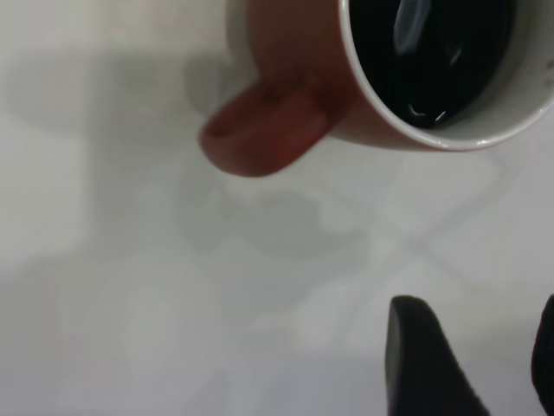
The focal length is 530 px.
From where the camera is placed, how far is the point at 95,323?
23.6 cm

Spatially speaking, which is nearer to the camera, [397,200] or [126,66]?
[126,66]

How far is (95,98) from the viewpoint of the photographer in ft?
0.70

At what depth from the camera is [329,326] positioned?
271 millimetres

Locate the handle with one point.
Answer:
(269, 130)

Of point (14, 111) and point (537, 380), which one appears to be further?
point (537, 380)

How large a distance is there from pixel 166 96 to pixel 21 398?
14.6cm

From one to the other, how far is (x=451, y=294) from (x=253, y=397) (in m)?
0.12

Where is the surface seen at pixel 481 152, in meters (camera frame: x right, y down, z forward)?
(0.100, -0.031, 0.269)

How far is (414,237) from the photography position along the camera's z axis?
0.889ft

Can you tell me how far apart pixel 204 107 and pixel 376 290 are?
0.13 meters

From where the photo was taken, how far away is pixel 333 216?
0.26m

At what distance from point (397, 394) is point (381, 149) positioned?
181 mm

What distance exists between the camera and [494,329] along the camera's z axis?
0.991 ft

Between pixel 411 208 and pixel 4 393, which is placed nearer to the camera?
pixel 4 393

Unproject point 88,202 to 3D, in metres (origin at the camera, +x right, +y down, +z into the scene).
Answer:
(-0.081, -0.005, 0.222)

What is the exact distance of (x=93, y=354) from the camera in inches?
9.41

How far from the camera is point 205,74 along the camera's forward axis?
0.730 ft
